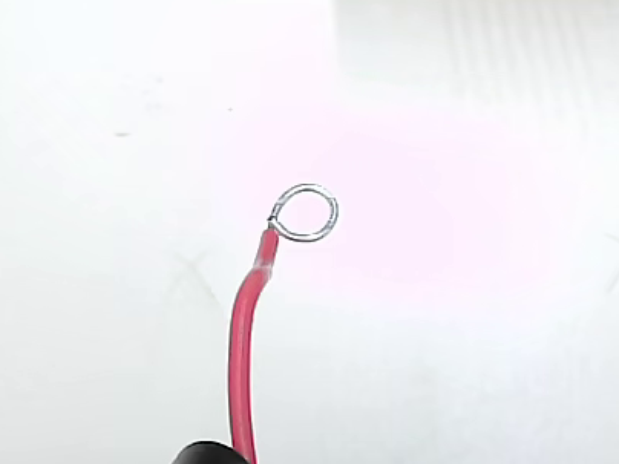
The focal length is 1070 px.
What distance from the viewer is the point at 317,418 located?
238 mm

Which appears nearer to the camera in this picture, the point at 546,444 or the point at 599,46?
the point at 546,444

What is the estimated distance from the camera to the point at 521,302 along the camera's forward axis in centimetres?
25.0

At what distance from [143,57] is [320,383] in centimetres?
10.5

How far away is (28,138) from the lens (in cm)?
27.3

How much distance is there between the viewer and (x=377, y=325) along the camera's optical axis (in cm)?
24.8

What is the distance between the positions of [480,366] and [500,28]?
99 mm

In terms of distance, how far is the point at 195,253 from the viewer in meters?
0.26

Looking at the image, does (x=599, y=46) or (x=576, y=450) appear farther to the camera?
(x=599, y=46)

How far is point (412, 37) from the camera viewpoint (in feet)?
0.93

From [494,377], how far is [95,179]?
0.11 meters

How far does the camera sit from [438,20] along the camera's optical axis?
287mm

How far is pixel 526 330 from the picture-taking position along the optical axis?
246 millimetres

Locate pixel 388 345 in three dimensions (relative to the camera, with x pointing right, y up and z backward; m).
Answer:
(0.018, -0.026, -0.246)

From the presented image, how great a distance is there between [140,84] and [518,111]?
101 millimetres

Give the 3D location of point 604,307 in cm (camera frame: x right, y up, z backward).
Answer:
(7.1, -1.8, -24.9)

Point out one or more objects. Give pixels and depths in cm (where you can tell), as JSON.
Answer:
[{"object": "ring terminal", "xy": [310, 212]}, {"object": "white table", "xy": [5, 184], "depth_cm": 26.7}, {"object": "red wire", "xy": [242, 365]}]
